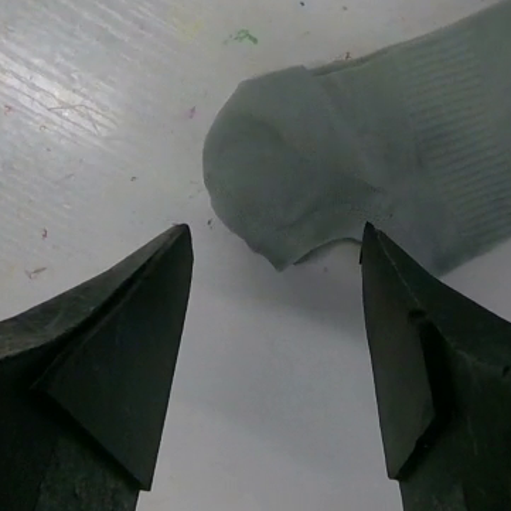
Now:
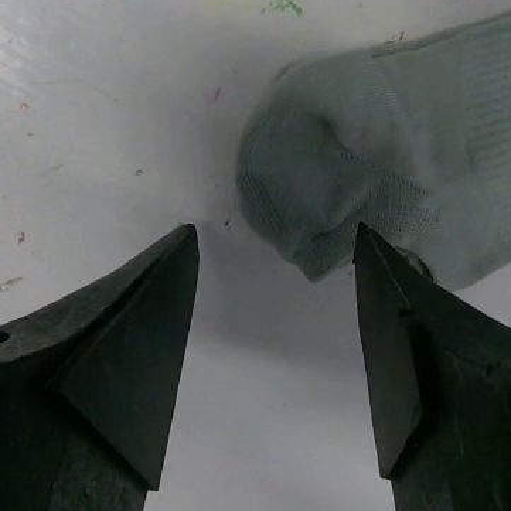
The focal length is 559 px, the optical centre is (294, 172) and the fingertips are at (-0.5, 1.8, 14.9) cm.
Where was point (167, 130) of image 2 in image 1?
[154, 143]
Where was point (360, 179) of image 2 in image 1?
[313, 179]
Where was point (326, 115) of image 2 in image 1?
[279, 124]
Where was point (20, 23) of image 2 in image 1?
[37, 63]
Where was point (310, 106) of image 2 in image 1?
[265, 118]
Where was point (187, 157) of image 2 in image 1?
[172, 166]
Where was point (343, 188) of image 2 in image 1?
[298, 188]
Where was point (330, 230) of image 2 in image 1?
[288, 224]
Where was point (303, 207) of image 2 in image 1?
[263, 205]
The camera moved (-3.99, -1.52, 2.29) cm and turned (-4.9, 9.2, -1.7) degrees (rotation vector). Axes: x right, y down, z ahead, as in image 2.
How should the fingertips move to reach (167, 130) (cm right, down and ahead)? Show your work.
In image 1: (154, 143)
Lens distortion: small
With the camera's turn undone = (154, 143) rotated by (4.9, -9.2, 1.7) degrees = (54, 86)
Shift in x = 54 - 167 = -113 px
Pixels from centre = 54 - 294 = -240 px
Depth = (focal length * move right - pixels from centre * move ahead) / shift = (559 * (-3.99) - (-240) * 2.29) / (-113) = (-2230.41 - (-549.6)) / (-113) = -1680.81 / (-113) = 14.9 cm
Right of the camera = (x - centre x) * depth / focal length = (167 - 294) * 14.9 / 559 = -3.4 cm
Down from the camera = (y - centre y) * depth / focal length = (130 - 172) * 14.9 / 559 = -1.1 cm
Offset = (right, down, depth) - fingertips = (-3.4, -1.1, 14.9) - (-0.5, 1.8, 14.9) = (-2.9, -2.9, 0.0) cm
Is that point where the fingertips would close? no
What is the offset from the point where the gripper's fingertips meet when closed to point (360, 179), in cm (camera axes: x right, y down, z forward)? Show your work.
In image 1: (313, 179)
Lens distortion: small
With the camera's turn undone = (313, 179) rotated by (4.9, -9.2, 1.7) degrees = (223, 130)
Shift in x = 223 - 360 = -137 px
Pixels from centre = 223 - 294 = -71 px
Depth = (focal length * move right - pixels from centre * move ahead) / shift = (559 * (-3.99) - (-71) * 2.29) / (-137) = (-2230.41 - (-162.59)) / (-137) = -2067.82 / (-137) = 15.1 cm
Right of the camera = (x - centre x) * depth / focal length = (360 - 294) * 15.1 / 559 = 1.8 cm
Down from the camera = (y - centre y) * depth / focal length = (179 - 172) * 15.1 / 559 = 0.2 cm
Offset = (right, down, depth) - fingertips = (1.8, 0.2, 15.1) - (-0.5, 1.8, 14.9) = (2.3, -1.6, 0.2) cm
Is that point where the fingertips would close? maybe
